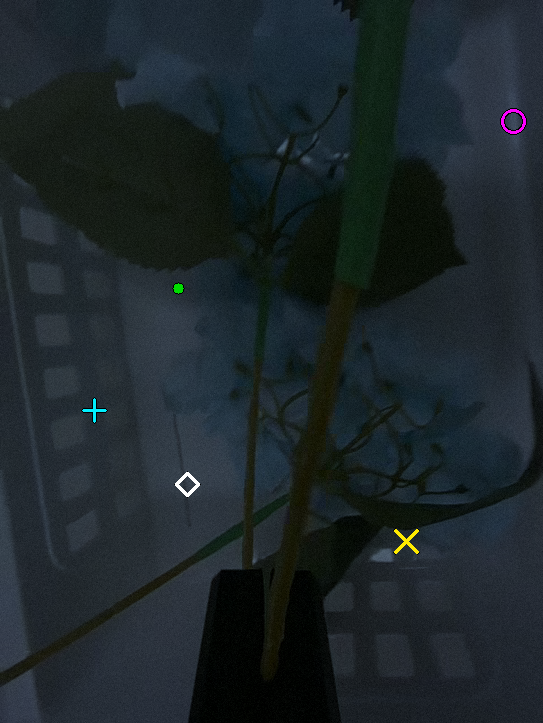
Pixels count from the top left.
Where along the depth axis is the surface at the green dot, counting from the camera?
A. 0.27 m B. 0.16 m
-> A
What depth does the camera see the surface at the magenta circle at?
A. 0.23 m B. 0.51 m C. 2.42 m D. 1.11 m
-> A
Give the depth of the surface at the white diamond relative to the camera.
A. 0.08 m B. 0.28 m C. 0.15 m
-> B
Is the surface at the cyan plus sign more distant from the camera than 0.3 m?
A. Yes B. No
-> B
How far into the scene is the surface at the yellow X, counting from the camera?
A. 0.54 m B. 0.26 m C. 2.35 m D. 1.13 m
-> B
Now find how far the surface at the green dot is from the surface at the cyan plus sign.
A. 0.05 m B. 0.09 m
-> B
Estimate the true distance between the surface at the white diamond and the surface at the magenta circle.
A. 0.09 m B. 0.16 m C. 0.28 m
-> C
